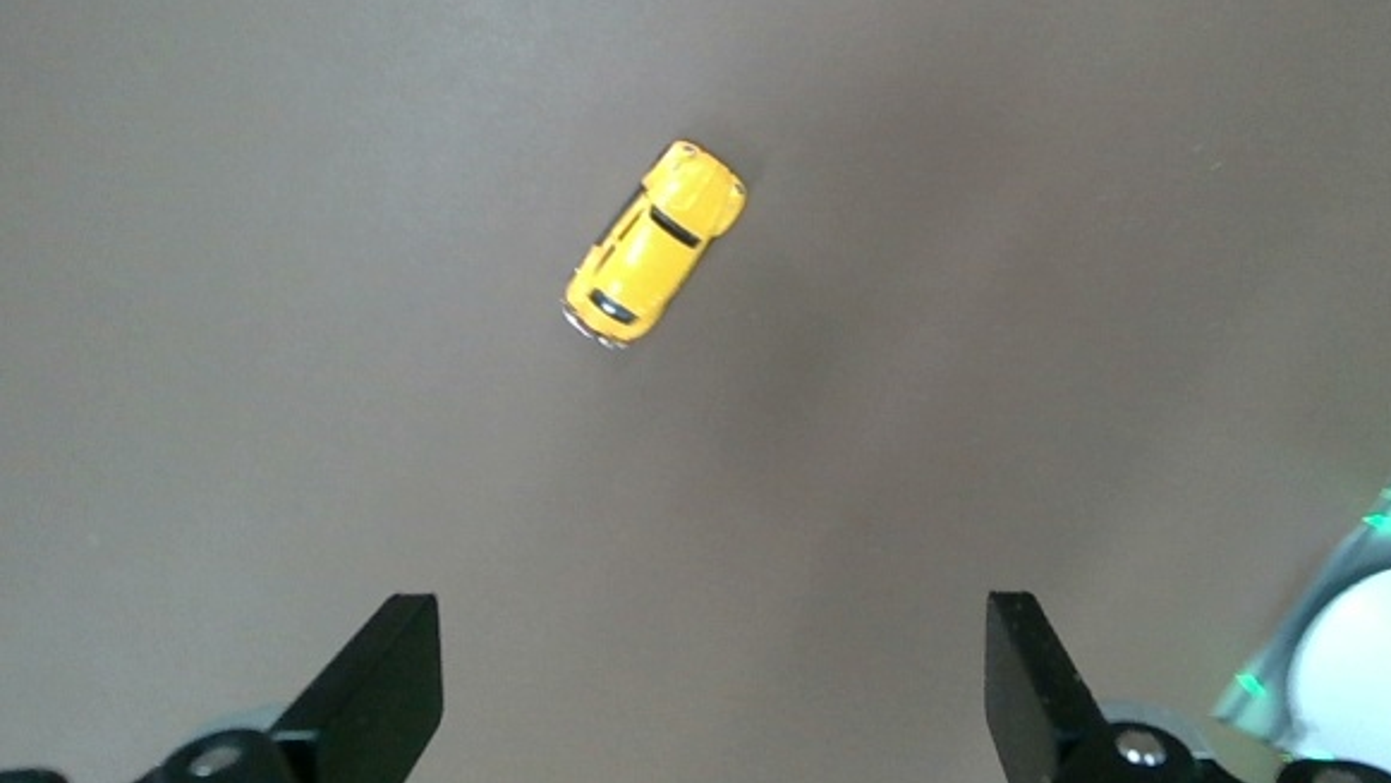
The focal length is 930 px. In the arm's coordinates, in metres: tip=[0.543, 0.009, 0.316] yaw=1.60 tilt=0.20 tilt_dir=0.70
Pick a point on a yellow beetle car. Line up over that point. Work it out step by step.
Yellow beetle car: pixel (688, 199)
Spot straight below the gripper: (676, 247)
Error right in the picture ≈ 0.007 m
Error up in the picture ≈ 0.021 m
Picture right, in the arm's axes = (cos(yaw), sin(yaw)) = (cos(1.60), sin(1.60)) = (-0.029, 1.000)
Picture up, in the arm's axes = (-sin(yaw), cos(yaw)) = (-1.000, -0.029)
Move = error right * picture right + error up * picture up = 0.007 * (-0.029, 1.000) + 0.021 * (-1.000, -0.029) = (-0.021, 0.006) m
Goal = tip + move = (0.543, 0.009) + (-0.021, 0.006) = (0.522, 0.015) m
Distance to move = sqrt((-0.021)^2 + 0.006^2) = 0.022 m
Lined up before moving (within 0.02 m)? 0.022 >= 0.02, so no
